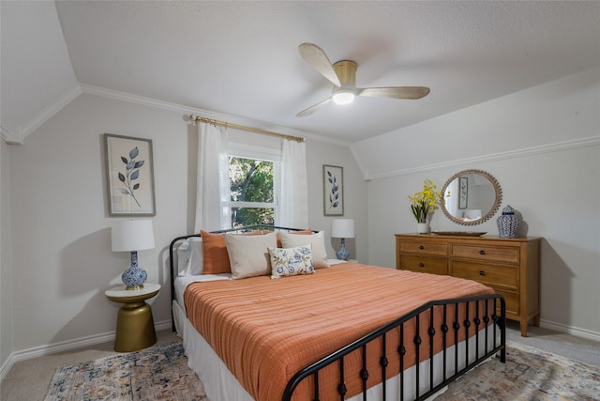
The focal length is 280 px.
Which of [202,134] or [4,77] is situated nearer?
[4,77]

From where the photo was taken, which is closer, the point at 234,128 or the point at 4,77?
the point at 4,77

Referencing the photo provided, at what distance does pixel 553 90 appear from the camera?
2654mm

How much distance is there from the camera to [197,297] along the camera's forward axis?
2133 millimetres

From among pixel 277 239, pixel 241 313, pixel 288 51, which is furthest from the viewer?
pixel 277 239

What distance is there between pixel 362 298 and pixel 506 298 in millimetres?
2059

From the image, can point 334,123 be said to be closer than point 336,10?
No

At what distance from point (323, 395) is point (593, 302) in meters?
3.17

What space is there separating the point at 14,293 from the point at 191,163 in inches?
75.1

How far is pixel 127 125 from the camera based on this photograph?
114 inches

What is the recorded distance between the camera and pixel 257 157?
12.5ft

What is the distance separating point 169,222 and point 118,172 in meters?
0.70

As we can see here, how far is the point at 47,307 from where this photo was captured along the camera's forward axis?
8.15ft

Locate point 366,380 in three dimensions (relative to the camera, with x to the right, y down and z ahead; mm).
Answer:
(311, 846, 1308)

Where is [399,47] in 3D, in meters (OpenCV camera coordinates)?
(0.75, -1.16, 2.10)

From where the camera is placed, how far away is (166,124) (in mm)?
3137

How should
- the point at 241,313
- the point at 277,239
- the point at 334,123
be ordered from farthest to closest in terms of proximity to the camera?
the point at 334,123 → the point at 277,239 → the point at 241,313

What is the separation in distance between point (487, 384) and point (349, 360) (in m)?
1.37

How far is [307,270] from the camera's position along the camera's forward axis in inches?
108

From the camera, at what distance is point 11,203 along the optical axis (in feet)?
7.77

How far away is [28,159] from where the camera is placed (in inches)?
96.6

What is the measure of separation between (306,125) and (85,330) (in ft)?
11.1

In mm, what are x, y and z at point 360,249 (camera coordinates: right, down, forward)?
(1057, 852, 4863)
